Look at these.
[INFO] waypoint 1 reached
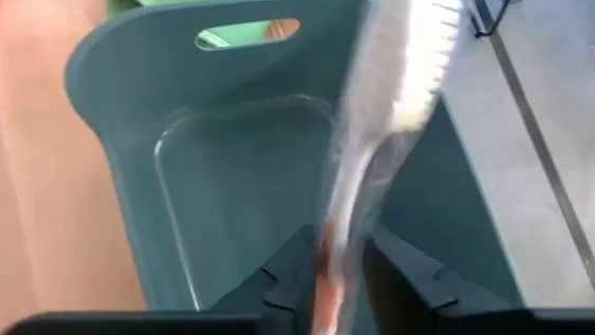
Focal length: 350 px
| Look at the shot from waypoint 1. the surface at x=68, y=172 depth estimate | 0.177 m |
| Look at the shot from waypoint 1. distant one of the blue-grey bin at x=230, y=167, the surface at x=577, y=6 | the surface at x=577, y=6 |
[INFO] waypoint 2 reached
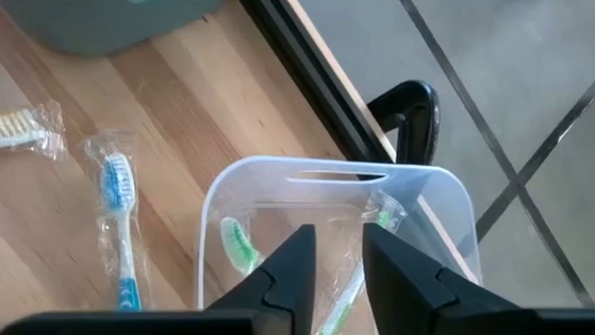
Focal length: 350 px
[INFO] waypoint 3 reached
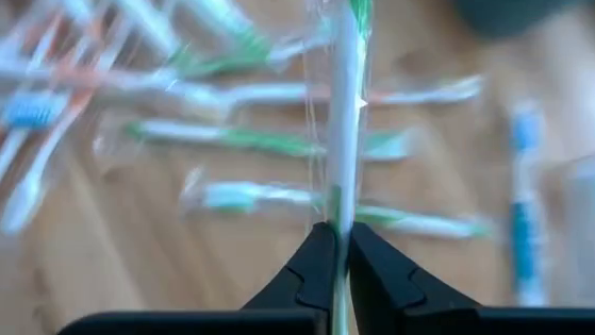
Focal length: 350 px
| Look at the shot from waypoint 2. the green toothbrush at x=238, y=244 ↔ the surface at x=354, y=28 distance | 1.383 m |
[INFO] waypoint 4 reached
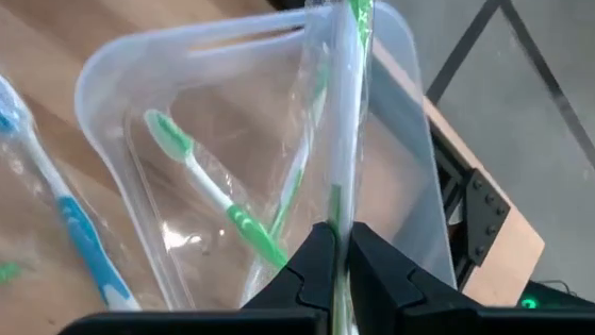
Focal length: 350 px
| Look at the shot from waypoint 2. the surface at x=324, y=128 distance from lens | 0.245 m |
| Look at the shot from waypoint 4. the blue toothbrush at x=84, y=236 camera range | 0.173 m |
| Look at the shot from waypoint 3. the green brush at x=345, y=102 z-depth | 0.100 m |
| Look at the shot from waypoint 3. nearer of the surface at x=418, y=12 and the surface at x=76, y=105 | the surface at x=76, y=105 |
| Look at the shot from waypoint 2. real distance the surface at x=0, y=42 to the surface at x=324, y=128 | 0.184 m |
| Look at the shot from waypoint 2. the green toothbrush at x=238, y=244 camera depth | 0.189 m |
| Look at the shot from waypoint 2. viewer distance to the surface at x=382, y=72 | 1.419 m |
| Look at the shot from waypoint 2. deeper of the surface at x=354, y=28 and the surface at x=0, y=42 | the surface at x=354, y=28 |
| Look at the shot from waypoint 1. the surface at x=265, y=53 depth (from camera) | 0.169 m |
